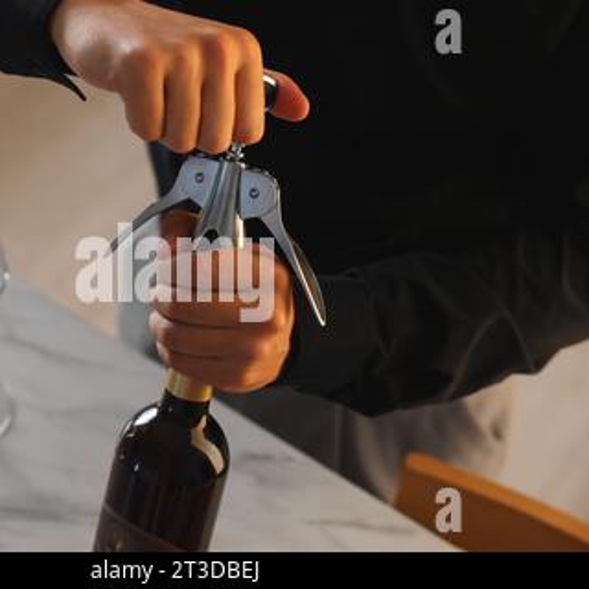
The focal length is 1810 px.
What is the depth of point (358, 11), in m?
1.306
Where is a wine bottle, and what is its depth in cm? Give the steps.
Location: (166, 475)
Edges: (140, 551), (197, 383)
Span in pixels = √((197 - 140)² + (551 - 383)²) = 177 px
Physical span ≈ 10.9 cm
Distance = focal length × physical span / span in pixels = 1810 × 10.9 / 177 = 111.5 cm
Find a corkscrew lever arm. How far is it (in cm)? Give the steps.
Location: (271, 216)
Edges: (245, 172), (326, 321)
Span in pixels = √((326 - 245)² + (321 - 172)²) = 170 px
Physical span ≈ 9.2 cm
Distance = focal length × physical span / span in pixels = 1810 × 9.2 / 170 = 98.0 cm
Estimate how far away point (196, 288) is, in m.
1.084
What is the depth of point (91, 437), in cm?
131.0
